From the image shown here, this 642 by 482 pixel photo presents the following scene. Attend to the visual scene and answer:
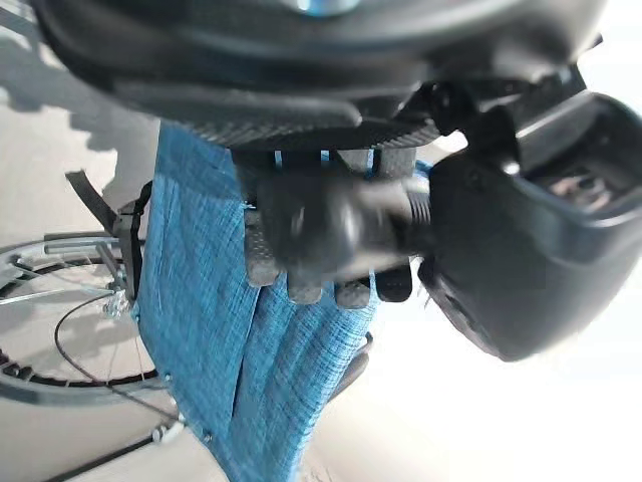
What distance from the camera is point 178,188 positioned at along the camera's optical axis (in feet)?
1.271

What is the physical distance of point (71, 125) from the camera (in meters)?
0.613

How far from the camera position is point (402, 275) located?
0.475 ft

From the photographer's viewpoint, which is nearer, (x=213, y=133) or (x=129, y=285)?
(x=213, y=133)

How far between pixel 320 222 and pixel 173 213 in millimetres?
371

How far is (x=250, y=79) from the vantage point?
5.0cm

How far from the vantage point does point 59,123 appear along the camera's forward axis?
59.7 centimetres

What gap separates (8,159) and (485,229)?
2.737ft

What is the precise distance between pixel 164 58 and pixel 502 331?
0.280ft

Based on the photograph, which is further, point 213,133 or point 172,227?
point 172,227

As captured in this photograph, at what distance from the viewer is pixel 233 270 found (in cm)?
32.0

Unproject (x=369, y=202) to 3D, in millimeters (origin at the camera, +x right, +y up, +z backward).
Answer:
(11, 15, -95)

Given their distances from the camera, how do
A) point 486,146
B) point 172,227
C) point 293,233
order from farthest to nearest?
point 172,227 → point 293,233 → point 486,146

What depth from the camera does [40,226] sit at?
25.40 inches

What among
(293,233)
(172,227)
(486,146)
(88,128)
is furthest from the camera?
(88,128)

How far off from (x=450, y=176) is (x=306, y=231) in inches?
1.69

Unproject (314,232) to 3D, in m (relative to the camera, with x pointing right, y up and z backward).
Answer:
(-0.006, 0.005, -0.090)

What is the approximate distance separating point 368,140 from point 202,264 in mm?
313

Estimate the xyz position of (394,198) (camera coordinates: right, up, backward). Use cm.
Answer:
(1.9, 1.7, -9.8)

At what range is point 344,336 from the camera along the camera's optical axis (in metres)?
0.238

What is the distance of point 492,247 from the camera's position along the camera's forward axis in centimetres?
6.4

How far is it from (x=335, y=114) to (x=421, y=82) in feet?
0.056

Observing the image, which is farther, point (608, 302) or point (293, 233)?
point (293, 233)
